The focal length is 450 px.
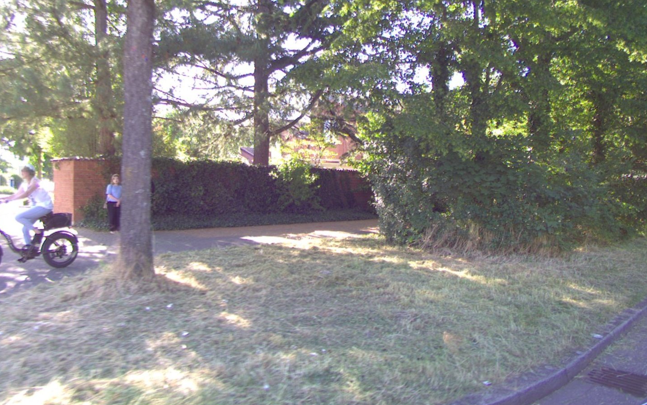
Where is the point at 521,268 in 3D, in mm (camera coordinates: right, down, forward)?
(3298, 1057, 7850)

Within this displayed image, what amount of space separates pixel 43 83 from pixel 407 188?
357 inches

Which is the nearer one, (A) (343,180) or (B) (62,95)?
(B) (62,95)

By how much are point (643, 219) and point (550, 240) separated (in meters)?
5.00

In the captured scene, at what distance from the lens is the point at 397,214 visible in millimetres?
10340

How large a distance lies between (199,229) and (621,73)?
41.9 ft

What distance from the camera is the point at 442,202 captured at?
10.1 m

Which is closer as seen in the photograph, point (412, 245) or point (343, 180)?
point (412, 245)

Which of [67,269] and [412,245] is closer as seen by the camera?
[67,269]

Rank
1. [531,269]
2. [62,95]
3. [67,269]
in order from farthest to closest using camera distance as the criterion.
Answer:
[62,95] > [531,269] > [67,269]

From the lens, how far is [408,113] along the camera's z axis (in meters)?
7.73

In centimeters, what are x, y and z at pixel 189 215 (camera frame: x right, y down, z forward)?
(-438, 41, 1435)

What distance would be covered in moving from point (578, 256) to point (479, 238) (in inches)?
75.6

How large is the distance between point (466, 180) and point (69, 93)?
8.66 metres

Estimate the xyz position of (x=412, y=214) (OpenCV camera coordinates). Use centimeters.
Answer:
(188, 24, 974)

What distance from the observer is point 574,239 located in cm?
1115

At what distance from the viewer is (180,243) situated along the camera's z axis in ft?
33.2

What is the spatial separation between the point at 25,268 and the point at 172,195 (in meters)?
7.28

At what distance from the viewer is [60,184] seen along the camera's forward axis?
13606 mm

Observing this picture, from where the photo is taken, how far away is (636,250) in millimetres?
10575

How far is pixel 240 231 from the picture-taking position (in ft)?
41.8

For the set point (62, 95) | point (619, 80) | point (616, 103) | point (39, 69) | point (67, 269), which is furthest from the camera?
point (616, 103)

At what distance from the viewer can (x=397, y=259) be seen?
322 inches
